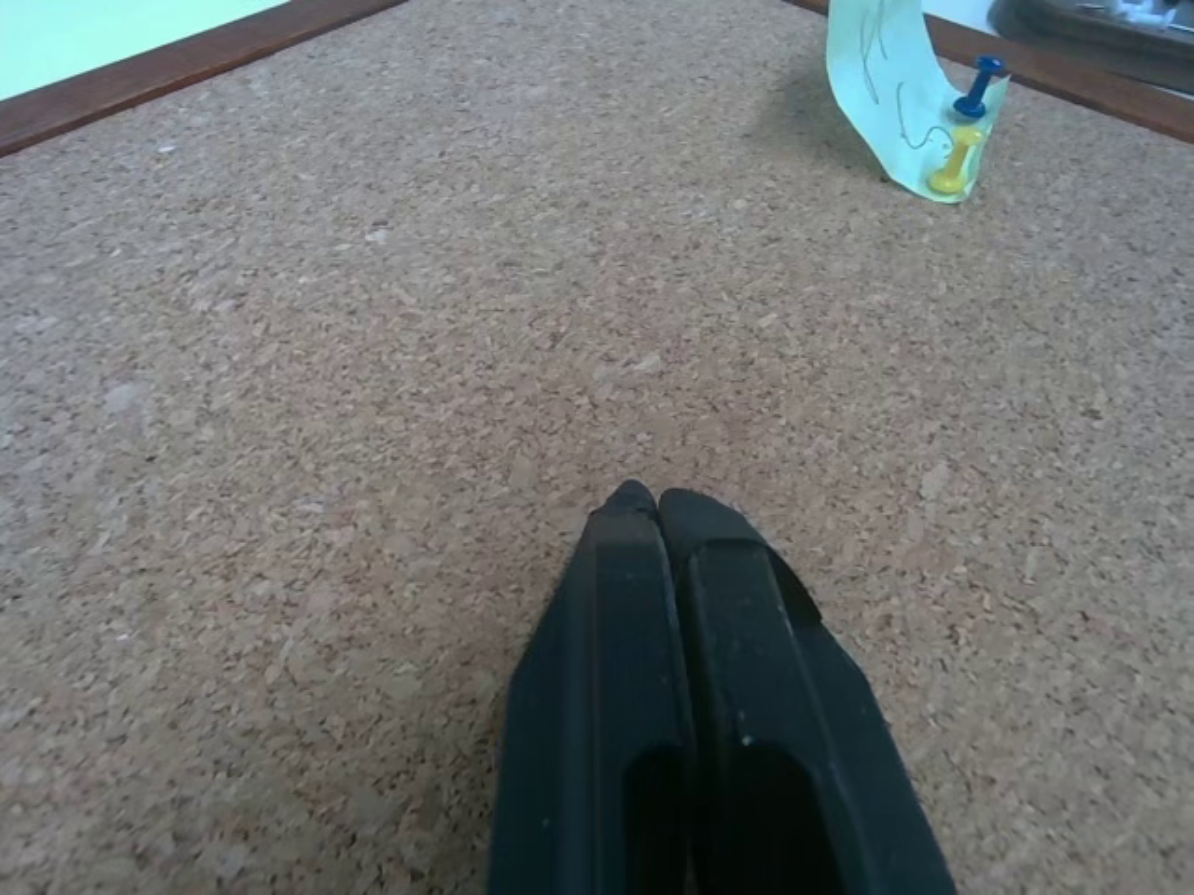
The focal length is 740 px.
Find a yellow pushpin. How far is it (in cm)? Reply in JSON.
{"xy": [946, 181], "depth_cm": 15.9}
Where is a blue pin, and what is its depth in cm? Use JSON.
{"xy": [967, 107], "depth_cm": 17.1}
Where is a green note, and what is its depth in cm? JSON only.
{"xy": [892, 92], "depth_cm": 16.6}
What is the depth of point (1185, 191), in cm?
16.7
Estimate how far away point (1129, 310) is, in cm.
14.0
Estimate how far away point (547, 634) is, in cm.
7.5
